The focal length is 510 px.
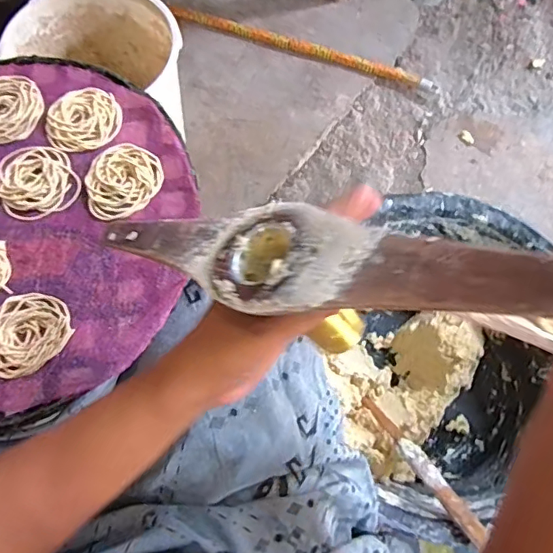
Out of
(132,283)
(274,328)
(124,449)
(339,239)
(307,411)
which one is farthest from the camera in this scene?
(307,411)

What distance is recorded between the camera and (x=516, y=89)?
101.4 centimetres

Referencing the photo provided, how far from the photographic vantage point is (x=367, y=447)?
0.678 m

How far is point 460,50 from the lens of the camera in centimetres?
104.3

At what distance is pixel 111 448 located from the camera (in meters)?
0.305

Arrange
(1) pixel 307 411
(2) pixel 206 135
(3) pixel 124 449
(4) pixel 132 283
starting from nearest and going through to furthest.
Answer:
(3) pixel 124 449, (4) pixel 132 283, (1) pixel 307 411, (2) pixel 206 135

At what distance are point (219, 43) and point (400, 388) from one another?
744mm

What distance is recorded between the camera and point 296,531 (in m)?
0.446

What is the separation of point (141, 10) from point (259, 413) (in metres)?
0.621

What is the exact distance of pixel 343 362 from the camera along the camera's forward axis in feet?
2.388

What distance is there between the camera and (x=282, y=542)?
44.1 cm

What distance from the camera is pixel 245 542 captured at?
422mm

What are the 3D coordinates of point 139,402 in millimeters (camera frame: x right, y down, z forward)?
(-79, 72, 296)

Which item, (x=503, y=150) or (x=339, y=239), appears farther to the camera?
(x=503, y=150)

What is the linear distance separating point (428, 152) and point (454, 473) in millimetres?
549

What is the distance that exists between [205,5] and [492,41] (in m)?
0.598

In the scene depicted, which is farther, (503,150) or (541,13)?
(541,13)

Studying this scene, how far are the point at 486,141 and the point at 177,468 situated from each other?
31.92 inches

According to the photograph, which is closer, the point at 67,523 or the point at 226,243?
the point at 226,243

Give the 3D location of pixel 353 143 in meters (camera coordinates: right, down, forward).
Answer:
(0.141, -0.247, 0.950)

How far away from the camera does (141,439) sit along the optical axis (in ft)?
1.020

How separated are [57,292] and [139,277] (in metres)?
0.067

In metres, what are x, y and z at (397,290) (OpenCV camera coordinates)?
(0.050, 0.005, 0.215)
